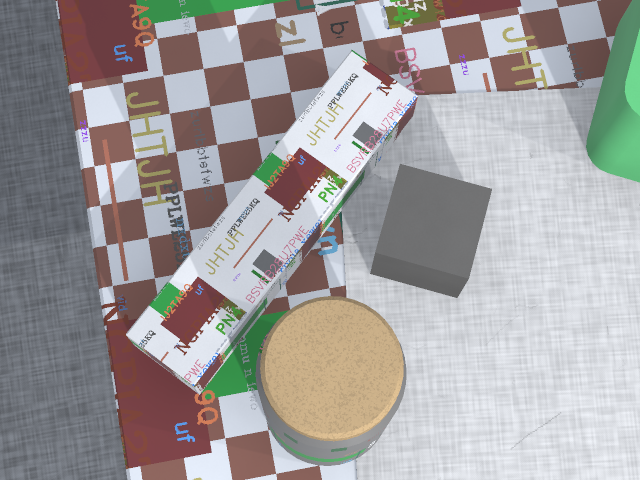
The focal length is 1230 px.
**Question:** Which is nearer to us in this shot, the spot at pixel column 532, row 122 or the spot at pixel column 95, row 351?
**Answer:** spot at pixel column 532, row 122

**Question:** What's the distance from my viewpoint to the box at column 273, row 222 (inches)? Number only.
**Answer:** 25.1

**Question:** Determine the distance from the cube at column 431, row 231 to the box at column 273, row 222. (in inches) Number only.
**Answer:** 3.2

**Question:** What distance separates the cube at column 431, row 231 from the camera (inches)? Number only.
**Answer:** 24.6

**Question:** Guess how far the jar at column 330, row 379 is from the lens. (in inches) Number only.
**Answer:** 20.5

